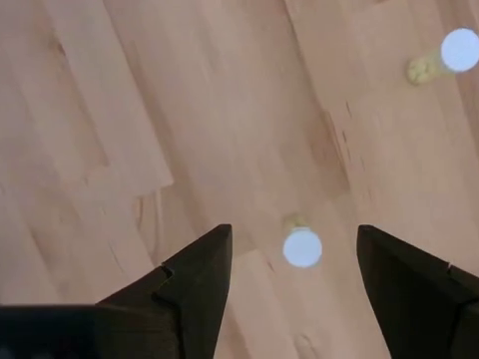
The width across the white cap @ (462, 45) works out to 1 inch.
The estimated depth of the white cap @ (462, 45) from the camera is 8 inches.
